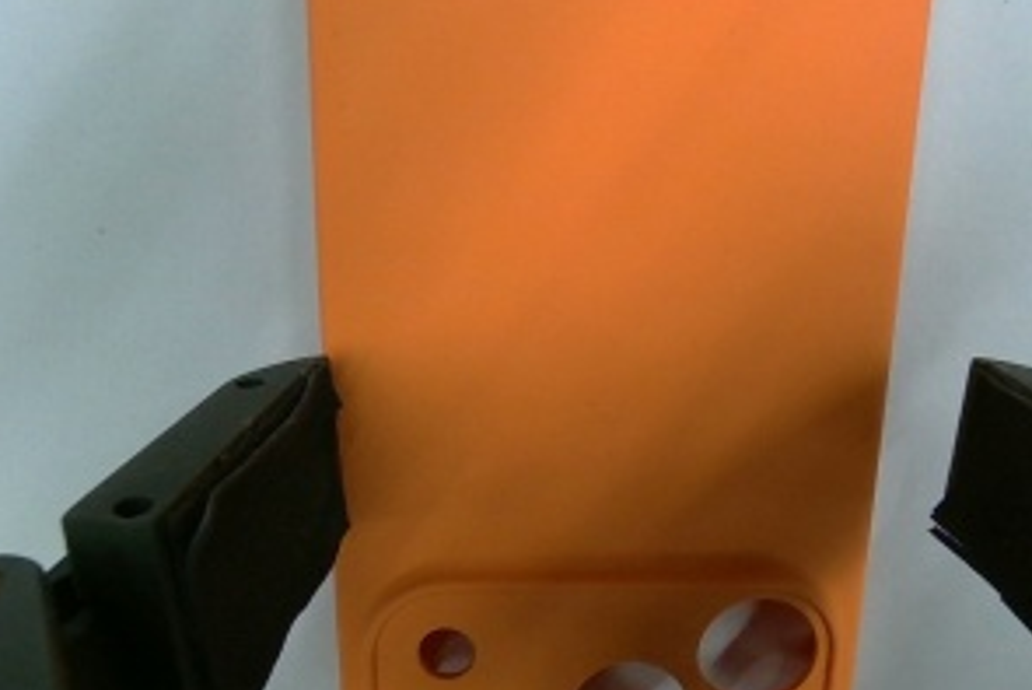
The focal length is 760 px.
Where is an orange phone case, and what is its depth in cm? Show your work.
Location: (617, 295)
Endpoints: (344, 399), (883, 399)
Size in the image = 883 - 344 = 539 px
True size ~ 6.6 cm
Distance = focal length * true size / size in the image = 760 * 6.6 / 539 = 9.3 cm
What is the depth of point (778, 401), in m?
0.094
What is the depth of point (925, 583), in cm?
12.5
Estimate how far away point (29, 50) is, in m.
0.097
